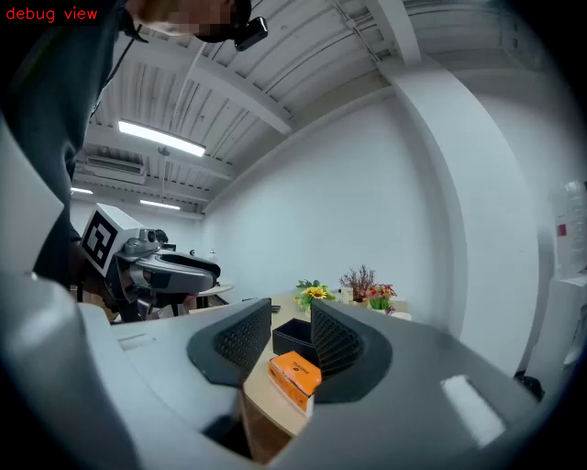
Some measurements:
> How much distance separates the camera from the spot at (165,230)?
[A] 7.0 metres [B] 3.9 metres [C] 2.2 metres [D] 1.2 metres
[B]
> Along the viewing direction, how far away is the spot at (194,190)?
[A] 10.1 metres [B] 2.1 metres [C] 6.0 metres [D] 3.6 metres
[D]
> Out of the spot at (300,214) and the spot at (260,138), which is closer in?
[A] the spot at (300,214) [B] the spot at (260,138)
[A]
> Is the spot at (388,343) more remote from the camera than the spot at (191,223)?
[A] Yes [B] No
[B]
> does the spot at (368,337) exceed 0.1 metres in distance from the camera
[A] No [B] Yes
[A]
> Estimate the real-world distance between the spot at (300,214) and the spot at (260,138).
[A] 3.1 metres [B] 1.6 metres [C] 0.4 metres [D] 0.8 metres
[B]
